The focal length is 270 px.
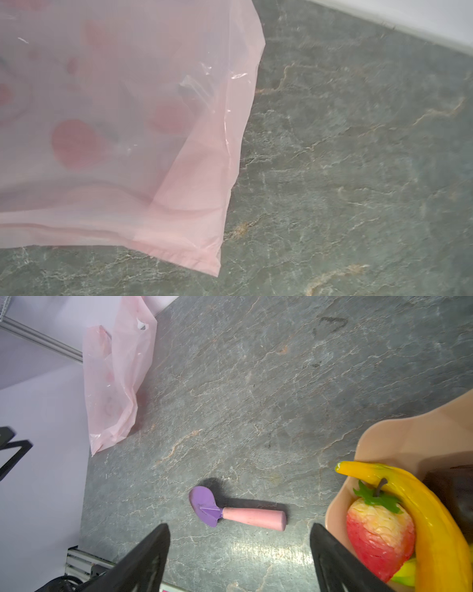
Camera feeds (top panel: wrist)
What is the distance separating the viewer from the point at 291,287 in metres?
0.30

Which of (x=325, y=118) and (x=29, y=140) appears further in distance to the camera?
(x=325, y=118)

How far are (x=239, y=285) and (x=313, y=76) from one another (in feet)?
0.98

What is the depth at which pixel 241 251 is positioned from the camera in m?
0.30

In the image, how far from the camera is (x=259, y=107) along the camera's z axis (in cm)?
37.0

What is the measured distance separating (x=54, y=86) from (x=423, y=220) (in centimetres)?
51.8

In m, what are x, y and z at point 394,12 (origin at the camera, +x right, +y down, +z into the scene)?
(0.300, -0.238, 0.526)

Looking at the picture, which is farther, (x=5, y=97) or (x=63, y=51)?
(x=63, y=51)

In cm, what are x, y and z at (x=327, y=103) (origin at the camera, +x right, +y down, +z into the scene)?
(13.7, -6.2, 40.8)

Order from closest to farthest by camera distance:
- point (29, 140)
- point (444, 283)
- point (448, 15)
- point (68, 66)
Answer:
point (29, 140) → point (68, 66) → point (444, 283) → point (448, 15)

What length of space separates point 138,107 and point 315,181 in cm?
23.9

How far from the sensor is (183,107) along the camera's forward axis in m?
0.34

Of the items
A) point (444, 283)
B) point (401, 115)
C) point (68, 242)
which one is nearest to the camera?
point (68, 242)

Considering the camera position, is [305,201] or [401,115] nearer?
[305,201]

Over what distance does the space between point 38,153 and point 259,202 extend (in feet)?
0.78

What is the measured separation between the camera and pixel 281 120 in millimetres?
374

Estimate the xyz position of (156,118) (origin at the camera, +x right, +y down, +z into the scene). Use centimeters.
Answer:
(-9.2, -3.1, 32.3)

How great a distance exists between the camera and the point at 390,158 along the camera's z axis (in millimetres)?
411

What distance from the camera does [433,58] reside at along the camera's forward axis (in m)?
0.53

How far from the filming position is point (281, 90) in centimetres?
38.9

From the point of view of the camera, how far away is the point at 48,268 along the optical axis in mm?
245

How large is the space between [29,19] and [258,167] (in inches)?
11.77

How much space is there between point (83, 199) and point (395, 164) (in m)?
0.43
